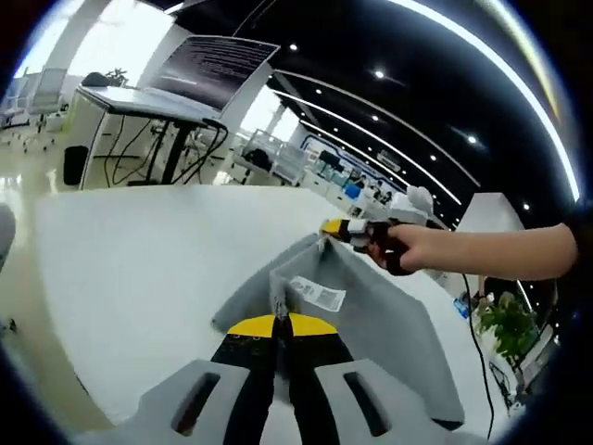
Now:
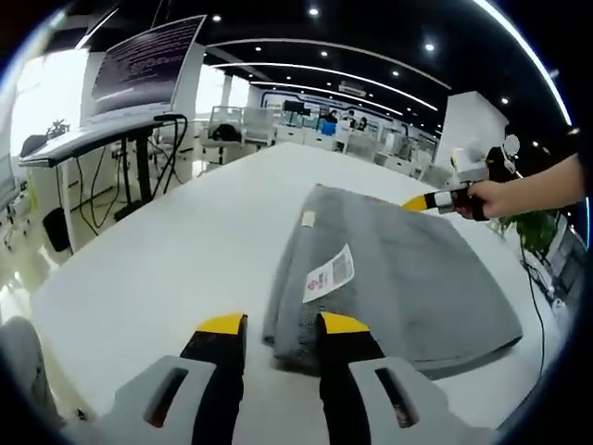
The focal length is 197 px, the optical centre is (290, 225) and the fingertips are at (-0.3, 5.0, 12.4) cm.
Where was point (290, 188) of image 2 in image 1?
[291, 228]
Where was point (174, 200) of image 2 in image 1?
[190, 192]
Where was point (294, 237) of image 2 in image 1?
[272, 265]
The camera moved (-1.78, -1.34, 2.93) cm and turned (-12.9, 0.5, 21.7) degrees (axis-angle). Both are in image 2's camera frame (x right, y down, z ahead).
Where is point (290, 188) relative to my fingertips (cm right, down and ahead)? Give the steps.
In image 1: (291, 228)
Lens distortion: small
Without the rotation = (291, 228) rotated by (12.9, -0.5, -21.7) degrees = (282, 184)
Shift in x = 282 − 290 = -8 px, too small to triangulate
Depth by eye ≈ 36.6 cm
Right of the camera ≈ -0.1 cm
Down from the camera ≈ -7.0 cm
Offset = (right, down, depth) − fingertips = (-0.1, -7.0, 36.6) − (-0.3, 5.0, 12.4) = (0.2, -12.0, 24.2) cm
If I closed now, would that point be between the fingertips? no
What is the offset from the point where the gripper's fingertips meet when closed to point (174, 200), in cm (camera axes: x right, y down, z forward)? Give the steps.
In image 1: (190, 192)
Lens distortion: too large to triangulate
Depth by eye ≈ 25.3 cm
Right of the camera ≈ -17.1 cm
Down from the camera ≈ -3.7 cm
Offset = (right, down, depth) − fingertips = (-17.1, -3.7, 25.3) − (-0.3, 5.0, 12.4) = (-16.8, -8.7, 12.9) cm
If I closed now, would that point be between the fingertips? no
